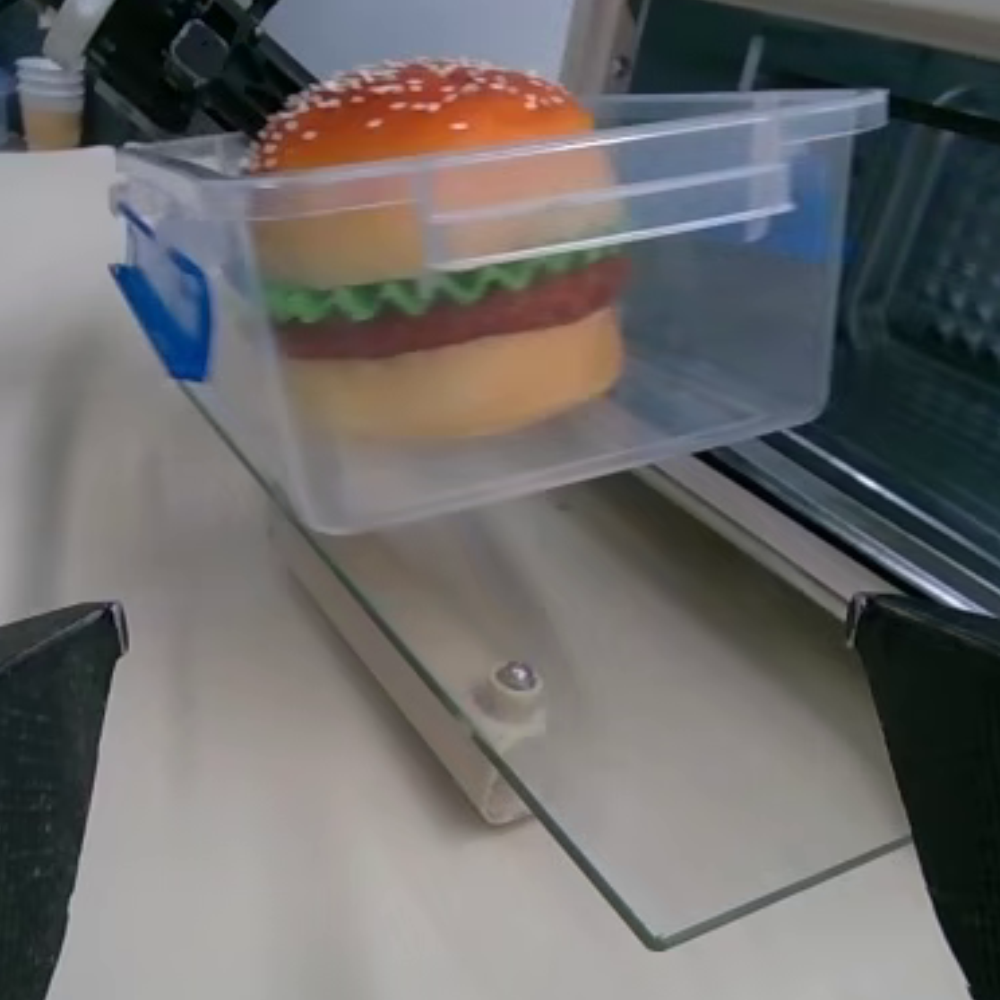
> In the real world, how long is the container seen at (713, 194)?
15.7 centimetres
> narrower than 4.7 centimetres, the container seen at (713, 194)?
No
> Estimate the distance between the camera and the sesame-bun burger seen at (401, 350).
20.6 centimetres
